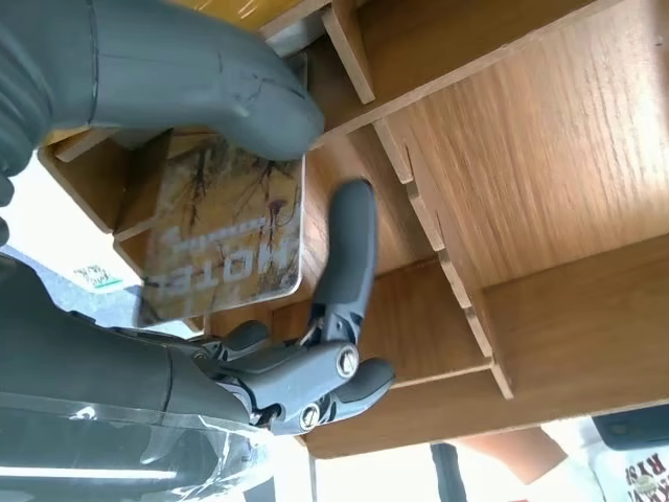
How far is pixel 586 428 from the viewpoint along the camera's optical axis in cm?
71.2

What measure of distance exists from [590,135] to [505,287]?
0.245ft

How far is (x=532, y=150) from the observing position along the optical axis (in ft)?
0.56

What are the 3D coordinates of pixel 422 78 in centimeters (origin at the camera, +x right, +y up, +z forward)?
(2.3, 4.4, 11.7)

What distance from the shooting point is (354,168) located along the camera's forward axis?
18.2 centimetres

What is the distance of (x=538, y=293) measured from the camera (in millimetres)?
202

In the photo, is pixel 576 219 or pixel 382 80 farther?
pixel 576 219

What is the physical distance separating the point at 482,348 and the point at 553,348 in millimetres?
41

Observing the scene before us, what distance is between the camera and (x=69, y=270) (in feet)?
0.82

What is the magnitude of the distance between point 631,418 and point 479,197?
28.2 centimetres

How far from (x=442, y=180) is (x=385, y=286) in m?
0.06

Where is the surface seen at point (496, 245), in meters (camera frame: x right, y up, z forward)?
(0.070, 0.002, 0.199)

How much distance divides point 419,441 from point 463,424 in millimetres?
21

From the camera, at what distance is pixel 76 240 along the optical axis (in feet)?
0.75

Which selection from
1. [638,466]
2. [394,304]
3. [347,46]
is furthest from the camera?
[638,466]

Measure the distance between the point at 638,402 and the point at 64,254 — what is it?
10.73 inches

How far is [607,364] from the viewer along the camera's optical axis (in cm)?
17.6

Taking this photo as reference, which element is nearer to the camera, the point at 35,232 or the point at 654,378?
the point at 654,378

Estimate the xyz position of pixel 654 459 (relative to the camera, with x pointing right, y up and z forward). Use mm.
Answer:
(435, -284, 622)

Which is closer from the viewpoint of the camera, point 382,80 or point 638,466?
point 382,80

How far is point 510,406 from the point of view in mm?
184

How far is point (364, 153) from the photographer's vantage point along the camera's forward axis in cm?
17.8

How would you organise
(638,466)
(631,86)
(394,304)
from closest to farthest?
1. (631,86)
2. (394,304)
3. (638,466)
